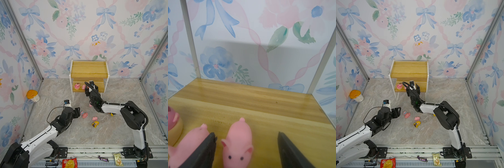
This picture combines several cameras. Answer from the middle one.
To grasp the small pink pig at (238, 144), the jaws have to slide left.
